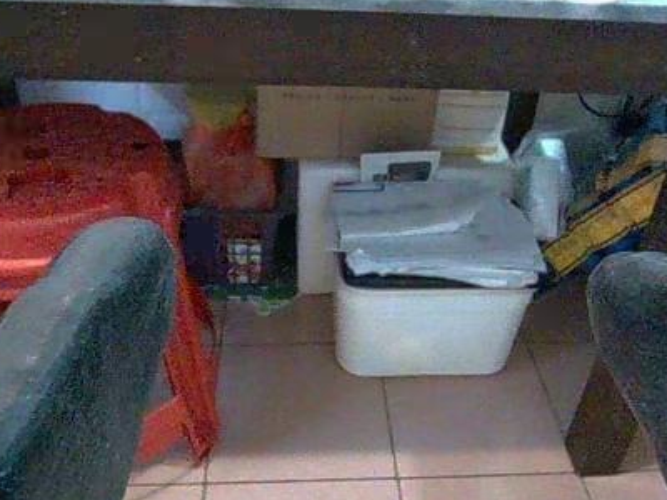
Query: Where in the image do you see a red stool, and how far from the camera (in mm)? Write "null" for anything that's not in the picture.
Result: (x=49, y=215), 720 millimeters
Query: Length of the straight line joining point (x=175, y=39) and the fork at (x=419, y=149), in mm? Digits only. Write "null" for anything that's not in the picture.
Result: null
